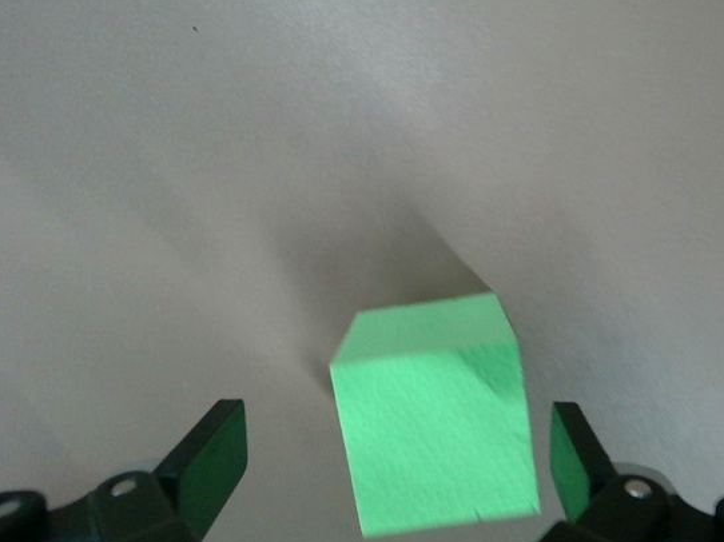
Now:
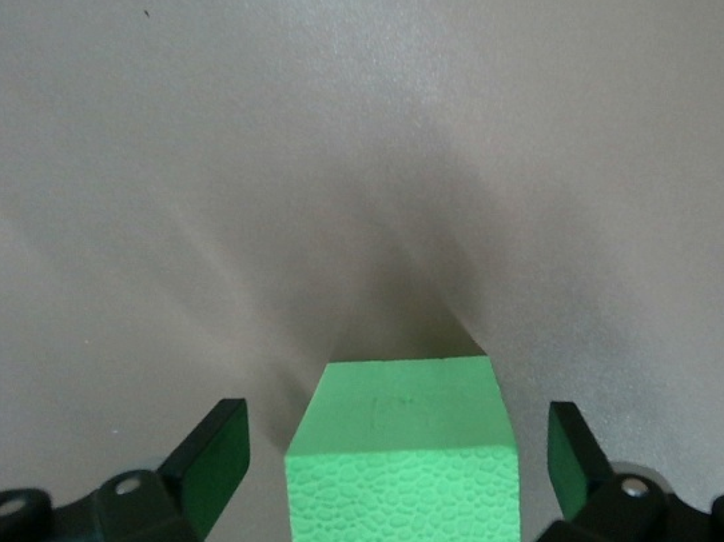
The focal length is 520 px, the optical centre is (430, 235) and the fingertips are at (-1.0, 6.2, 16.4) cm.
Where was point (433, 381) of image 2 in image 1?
[448, 314]
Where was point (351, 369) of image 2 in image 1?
[378, 313]
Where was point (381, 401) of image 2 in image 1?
[405, 329]
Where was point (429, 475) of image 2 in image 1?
[449, 373]
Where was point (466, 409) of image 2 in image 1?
[477, 326]
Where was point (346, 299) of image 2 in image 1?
[362, 271]
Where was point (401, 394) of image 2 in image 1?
[421, 324]
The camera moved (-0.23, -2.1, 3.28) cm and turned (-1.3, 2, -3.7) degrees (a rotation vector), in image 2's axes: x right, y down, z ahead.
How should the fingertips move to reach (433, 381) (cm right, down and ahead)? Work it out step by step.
Match in image 1: (448, 314)
Lens distortion: small
Corrected for the turn = (448, 314) rotated by (1.3, -2, 3.7) degrees = (425, 302)
Disparity in y = 302 - 381 = -79 px
Pixels from centre = 302 - 235 = 67 px
Depth = (focal length * move down - pixels from centre * move ahead) / disparity = (520 * (-2.1) - 67 * 3.28) / (-79) = (-1092 - 219.76) / (-79) = -1311.76 / (-79) = 16.6 cm
Right of the camera = (x - centre x) * depth / focal length = (433 - 430) * 16.6 / 520 = 0.1 cm
Down from the camera = (y - centre y) * depth / focal length = (381 - 235) * 16.6 / 520 = 4.7 cm
Offset = (right, down, depth) - fingertips = (0.1, 4.7, 16.6) - (-1.0, 6.2, 16.4) = (1.1, -1.5, 0.2) cm
Between the fingers? maybe
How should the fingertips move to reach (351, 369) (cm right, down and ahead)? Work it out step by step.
Match in image 1: (378, 313)
Lens distortion: small
Corrected for the turn = (378, 313) rotated by (1.3, -2, 3.7) degrees = (355, 297)
Disparity in y = 297 - 369 = -72 px
Pixels from centre = 297 - 235 = 62 px
Depth = (focal length * move down - pixels from centre * move ahead) / disparity = (520 * (-2.1) - 62 * 3.28) / (-72) = (-1092 - 203.36) / (-72) = -1295.36 / (-72) = 18.0 cm
Right of the camera = (x - centre x) * depth / focal length = (351 - 430) * 18.0 / 520 = -2.7 cm
Down from the camera = (y - centre y) * depth / focal length = (369 - 235) * 18.0 / 520 = 4.6 cm
Offset = (right, down, depth) - fingertips = (-2.7, 4.6, 18.0) - (-1.0, 6.2, 16.4) = (-1.7, -1.6, 1.6) cm
Between the fingers? no
